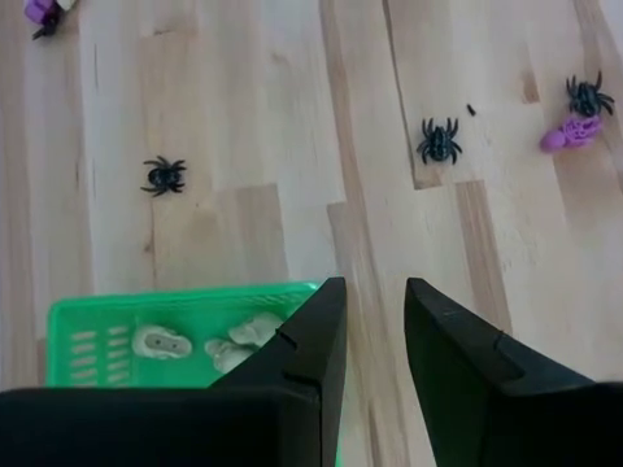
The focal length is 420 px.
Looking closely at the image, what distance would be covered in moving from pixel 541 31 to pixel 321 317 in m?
0.27

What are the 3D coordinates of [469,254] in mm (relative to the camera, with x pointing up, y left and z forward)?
(-13, -97, 251)

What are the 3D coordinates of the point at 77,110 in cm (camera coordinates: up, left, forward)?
(8.7, 16.6, 30.9)

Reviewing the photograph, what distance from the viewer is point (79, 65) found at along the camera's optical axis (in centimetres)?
31.4

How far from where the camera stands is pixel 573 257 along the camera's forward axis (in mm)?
240

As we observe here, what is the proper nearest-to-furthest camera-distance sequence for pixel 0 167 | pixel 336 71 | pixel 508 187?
1. pixel 508 187
2. pixel 336 71
3. pixel 0 167

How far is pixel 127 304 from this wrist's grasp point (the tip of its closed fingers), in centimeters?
16.9

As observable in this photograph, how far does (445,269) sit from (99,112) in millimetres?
261

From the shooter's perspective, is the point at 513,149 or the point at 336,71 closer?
the point at 513,149

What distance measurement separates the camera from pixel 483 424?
6.2 cm

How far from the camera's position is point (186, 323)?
10.64 inches

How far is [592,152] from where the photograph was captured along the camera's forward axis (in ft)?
0.80

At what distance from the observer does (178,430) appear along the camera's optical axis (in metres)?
0.04

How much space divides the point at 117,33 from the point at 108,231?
145 mm

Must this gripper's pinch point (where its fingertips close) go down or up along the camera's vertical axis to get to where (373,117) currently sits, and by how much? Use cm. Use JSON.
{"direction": "up", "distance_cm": 9.3}

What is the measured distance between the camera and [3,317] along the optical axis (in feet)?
0.99

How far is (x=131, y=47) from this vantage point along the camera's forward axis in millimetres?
308

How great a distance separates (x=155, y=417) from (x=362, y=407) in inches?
9.41

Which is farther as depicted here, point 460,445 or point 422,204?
point 422,204

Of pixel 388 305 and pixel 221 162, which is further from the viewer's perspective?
pixel 221 162

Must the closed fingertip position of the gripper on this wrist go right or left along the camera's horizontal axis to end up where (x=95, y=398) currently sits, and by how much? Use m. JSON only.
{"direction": "left", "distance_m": 0.036}

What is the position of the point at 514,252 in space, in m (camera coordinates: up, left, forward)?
(-0.011, -0.123, 0.246)

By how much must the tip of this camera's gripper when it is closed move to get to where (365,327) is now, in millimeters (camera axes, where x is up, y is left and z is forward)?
(-40, -15, 149)

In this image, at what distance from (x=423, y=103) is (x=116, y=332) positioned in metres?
0.24

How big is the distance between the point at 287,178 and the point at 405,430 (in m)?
0.17

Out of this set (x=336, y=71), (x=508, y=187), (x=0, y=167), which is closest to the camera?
(x=508, y=187)

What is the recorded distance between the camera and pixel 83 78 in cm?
31.2
